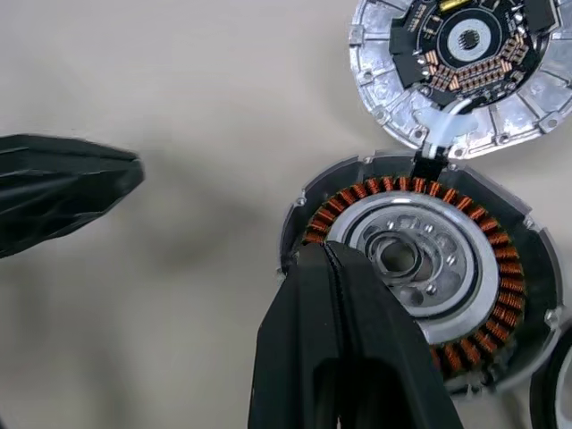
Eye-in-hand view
### The point at (392, 66) farther than the point at (72, 221) by? Measure in millimetres. No need to be exact.
32 millimeters

### The point at (433, 38) farther than the point at (531, 356) by? Measure in millimetres. No need to be exact.
36 millimeters

### Check: the point at (365, 251) nearer than 60 millimeters to camera? True or false?
False

### How far would I have to move to get from the point at (482, 121) to the point at (392, 66) in a straight line? Measure in millimetres. No need to be exact.
41 millimeters

### Let me check the distance from the point at (531, 356) to the point at (365, 251). Measure in millimetres. No need to be exact.
57 millimeters

